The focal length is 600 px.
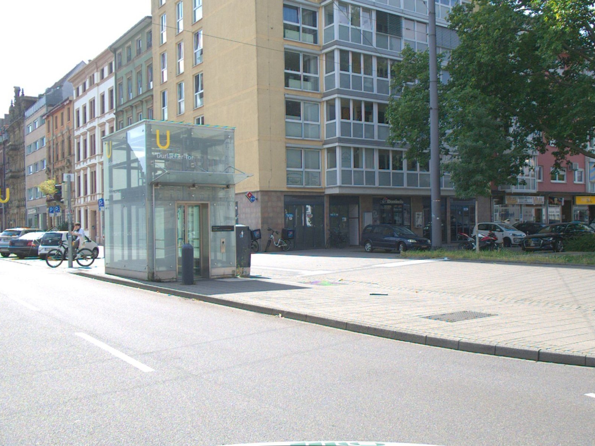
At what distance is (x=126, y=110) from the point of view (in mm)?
51015

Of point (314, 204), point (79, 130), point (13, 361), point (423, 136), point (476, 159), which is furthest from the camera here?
point (79, 130)

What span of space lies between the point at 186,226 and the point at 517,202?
34997 millimetres

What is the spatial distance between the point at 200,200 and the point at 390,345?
34.0ft

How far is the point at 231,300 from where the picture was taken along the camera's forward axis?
1252 cm

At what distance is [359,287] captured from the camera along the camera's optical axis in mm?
15469

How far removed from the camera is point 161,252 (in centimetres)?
1670

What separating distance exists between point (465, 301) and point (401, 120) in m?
17.8

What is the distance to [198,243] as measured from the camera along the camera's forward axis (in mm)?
18018

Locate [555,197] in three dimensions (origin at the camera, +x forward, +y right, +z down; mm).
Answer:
(48294, 20850, -1958)

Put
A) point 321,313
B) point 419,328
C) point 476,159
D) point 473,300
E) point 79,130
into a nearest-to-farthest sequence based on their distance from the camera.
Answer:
point 419,328 < point 321,313 < point 473,300 < point 476,159 < point 79,130

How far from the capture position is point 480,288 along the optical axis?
14.1 meters

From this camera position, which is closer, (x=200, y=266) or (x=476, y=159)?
(x=200, y=266)

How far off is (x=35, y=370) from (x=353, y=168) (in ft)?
97.6

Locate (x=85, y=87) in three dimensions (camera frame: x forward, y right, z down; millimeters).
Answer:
(62801, -22102, -13444)

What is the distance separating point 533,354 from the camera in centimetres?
717

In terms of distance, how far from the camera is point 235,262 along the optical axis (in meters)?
18.1

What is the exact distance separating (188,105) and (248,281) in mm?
26228

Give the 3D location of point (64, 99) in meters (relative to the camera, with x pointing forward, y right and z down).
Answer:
(77.47, -29.97, -15.20)

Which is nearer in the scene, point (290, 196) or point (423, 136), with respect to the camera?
point (423, 136)

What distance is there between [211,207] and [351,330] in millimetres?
9313

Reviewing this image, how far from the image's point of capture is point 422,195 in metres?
40.5

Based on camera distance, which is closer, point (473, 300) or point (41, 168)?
point (473, 300)
